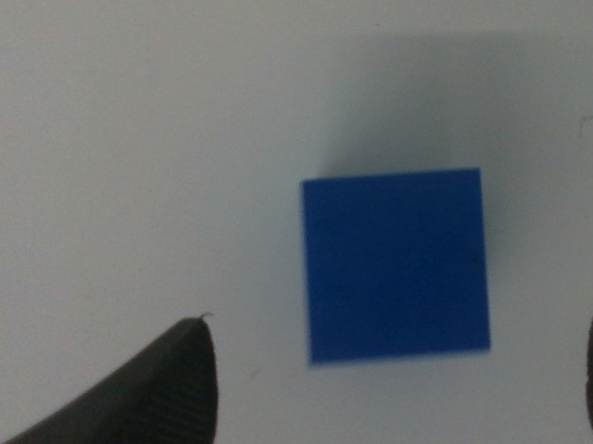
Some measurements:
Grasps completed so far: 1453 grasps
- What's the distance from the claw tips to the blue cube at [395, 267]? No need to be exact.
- 5 centimetres
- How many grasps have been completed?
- So far, 1453 grasps have been completed.
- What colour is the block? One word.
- Blue
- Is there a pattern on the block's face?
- No, it's plain
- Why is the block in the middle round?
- The block isn't round; its visible face is square.
